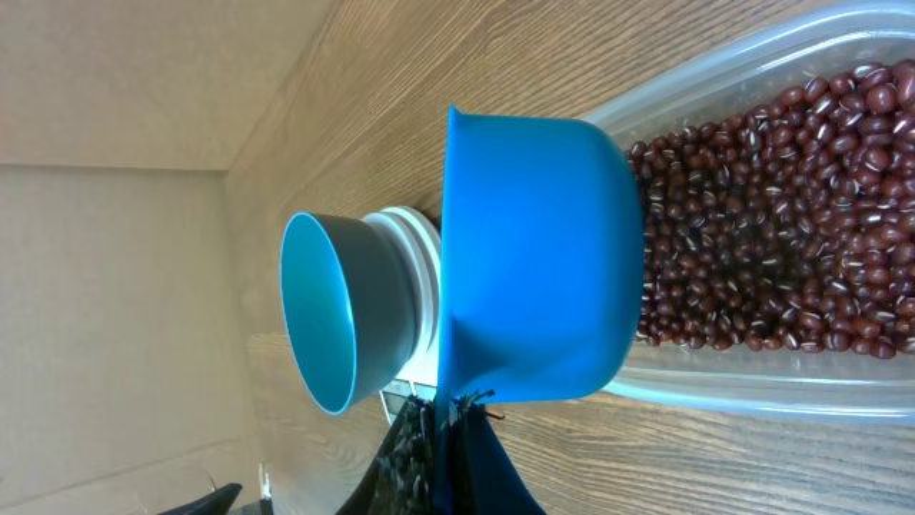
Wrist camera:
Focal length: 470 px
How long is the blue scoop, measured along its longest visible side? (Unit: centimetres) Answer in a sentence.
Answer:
It's about 6.5 centimeters long.
